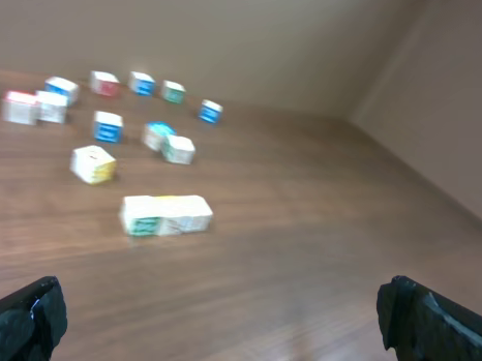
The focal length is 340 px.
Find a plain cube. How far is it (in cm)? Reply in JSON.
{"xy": [53, 102], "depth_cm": 44.2}
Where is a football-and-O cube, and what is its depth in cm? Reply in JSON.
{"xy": [18, 107], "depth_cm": 41.7}
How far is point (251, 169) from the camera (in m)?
0.569
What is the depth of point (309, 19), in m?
0.760
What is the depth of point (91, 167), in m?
0.377
